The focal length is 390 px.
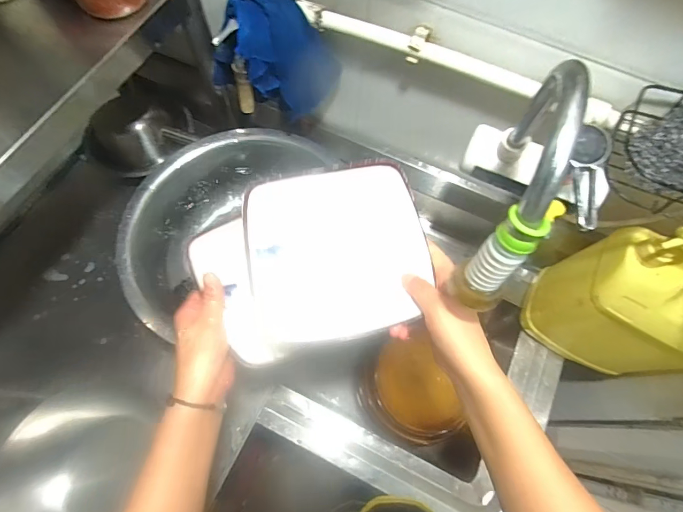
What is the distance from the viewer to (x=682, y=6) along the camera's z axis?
1.195 ft

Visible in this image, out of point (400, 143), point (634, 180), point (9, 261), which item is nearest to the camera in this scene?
point (634, 180)

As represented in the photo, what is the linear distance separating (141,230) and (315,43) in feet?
1.273

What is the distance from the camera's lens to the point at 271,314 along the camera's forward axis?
0.428 m

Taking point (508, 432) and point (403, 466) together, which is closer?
point (508, 432)

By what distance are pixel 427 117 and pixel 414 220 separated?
10.29 inches

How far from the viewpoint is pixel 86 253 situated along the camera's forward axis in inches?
28.32

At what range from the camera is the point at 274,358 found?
0.419 meters

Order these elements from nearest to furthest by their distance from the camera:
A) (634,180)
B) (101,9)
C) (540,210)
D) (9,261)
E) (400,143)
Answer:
(540,210) < (634,180) < (101,9) < (400,143) < (9,261)

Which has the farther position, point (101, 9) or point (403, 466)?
point (403, 466)

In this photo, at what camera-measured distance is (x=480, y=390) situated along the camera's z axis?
0.357 m

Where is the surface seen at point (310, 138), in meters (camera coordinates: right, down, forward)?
(-0.056, -0.211, 0.704)

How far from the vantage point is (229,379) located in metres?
0.411

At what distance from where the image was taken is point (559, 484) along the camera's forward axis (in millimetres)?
340

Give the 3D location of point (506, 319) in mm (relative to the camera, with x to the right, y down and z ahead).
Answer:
(315, 121, 751)

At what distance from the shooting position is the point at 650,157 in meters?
0.397

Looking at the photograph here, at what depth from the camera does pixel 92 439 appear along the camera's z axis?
1.946 ft

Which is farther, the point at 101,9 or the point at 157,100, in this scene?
the point at 157,100

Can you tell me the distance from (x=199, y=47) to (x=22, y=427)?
1.925 ft

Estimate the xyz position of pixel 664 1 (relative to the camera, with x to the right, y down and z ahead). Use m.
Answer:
(0.303, -0.239, 0.368)

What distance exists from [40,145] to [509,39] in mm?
543

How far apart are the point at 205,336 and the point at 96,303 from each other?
0.414 metres

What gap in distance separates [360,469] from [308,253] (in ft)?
1.230
